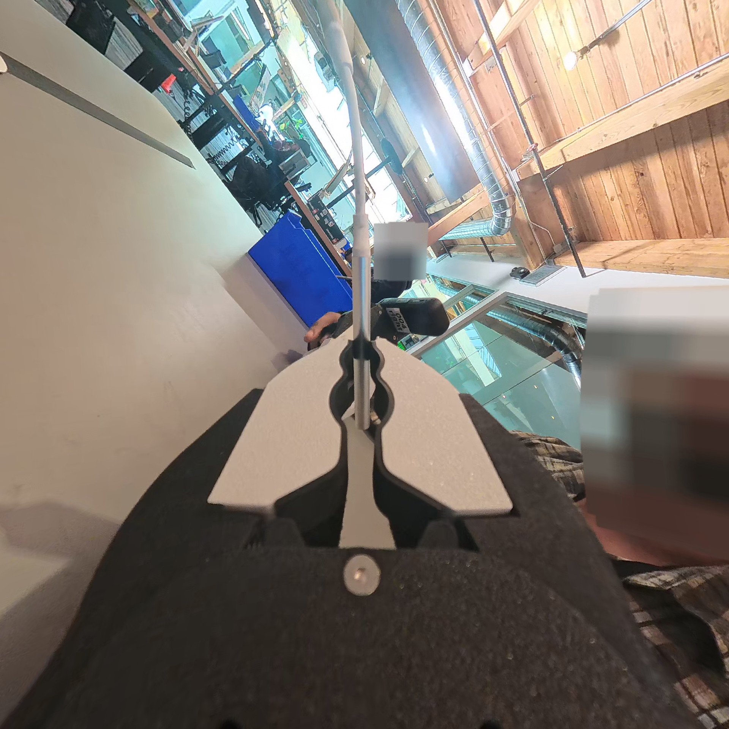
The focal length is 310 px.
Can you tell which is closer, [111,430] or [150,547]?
[150,547]

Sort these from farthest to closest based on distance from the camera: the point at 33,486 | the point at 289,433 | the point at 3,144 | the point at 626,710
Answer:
the point at 3,144 → the point at 33,486 → the point at 289,433 → the point at 626,710

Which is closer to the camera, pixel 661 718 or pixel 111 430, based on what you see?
pixel 661 718

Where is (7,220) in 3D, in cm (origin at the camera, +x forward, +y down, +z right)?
(16.6, -7.8, -19.4)

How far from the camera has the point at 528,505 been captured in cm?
6.4

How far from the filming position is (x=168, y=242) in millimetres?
308

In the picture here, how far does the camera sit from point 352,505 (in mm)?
319

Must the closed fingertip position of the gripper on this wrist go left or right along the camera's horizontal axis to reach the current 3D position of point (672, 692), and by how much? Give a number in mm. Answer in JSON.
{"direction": "right", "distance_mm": 43}

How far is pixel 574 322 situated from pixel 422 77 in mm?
3240

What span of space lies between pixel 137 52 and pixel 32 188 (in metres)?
5.480

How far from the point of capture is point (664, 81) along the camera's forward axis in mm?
2184

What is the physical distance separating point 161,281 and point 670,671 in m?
0.513

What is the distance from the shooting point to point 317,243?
706 mm

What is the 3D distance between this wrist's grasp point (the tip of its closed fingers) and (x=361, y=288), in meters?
0.030

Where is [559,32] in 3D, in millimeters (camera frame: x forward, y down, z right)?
(2641, -2864, 1683)

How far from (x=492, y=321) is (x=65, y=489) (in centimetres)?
521.5

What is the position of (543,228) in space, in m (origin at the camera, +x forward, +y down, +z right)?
(3.986, -1.779, 2.338)

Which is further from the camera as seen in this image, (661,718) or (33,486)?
(33,486)

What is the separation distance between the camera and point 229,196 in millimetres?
675

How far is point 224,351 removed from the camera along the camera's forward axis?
0.916ft

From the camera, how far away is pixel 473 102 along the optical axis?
10.780 ft

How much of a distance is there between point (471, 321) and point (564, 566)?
4701mm

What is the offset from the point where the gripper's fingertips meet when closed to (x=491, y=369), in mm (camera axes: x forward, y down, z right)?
(4247, 78, 1829)

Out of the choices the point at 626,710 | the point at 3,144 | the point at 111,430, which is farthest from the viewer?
the point at 3,144

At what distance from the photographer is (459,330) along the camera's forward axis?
14.977 feet

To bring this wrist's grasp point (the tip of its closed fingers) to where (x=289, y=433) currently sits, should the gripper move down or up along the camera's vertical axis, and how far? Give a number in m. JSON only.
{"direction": "down", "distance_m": 0.028}

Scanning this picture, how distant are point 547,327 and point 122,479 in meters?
5.002
